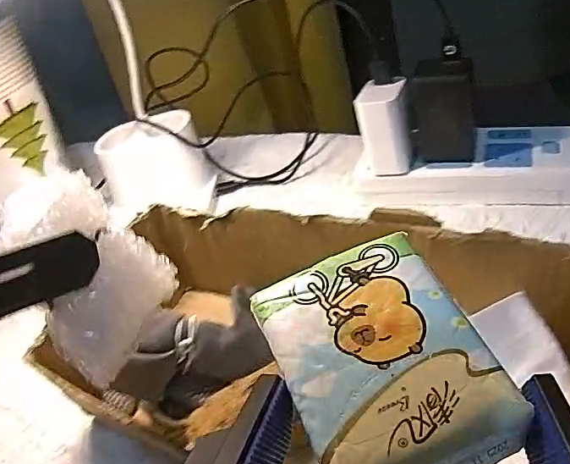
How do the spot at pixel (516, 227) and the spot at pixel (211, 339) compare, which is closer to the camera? Going with the spot at pixel (211, 339).
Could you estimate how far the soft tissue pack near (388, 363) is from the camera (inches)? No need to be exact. Roughly 4 inches from the viewpoint.
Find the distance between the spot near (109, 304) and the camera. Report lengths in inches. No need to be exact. Approximately 7 inches.
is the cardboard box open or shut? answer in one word open
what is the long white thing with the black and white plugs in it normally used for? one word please power
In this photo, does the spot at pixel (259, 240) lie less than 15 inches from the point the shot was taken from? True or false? true
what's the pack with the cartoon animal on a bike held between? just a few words the gripper's two jaws
